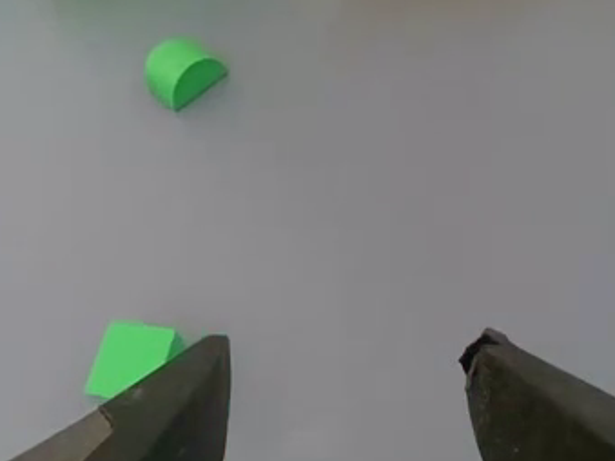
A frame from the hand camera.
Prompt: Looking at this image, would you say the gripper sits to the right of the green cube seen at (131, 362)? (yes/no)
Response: yes

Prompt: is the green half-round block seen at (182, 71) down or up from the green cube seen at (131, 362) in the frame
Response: up

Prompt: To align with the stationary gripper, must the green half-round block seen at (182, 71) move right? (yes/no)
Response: yes

